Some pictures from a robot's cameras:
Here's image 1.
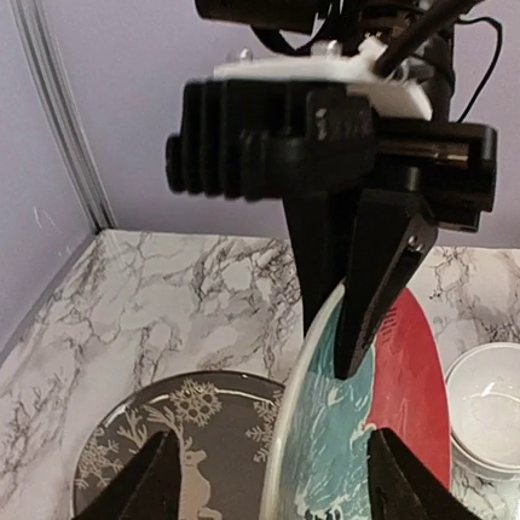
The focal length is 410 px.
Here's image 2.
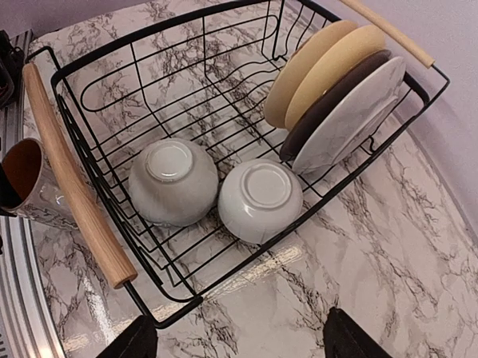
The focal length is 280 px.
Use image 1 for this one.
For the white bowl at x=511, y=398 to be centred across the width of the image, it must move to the left.
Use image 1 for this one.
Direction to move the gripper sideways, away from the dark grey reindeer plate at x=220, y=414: right.
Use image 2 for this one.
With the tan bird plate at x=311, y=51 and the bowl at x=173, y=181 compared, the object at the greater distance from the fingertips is the tan bird plate.
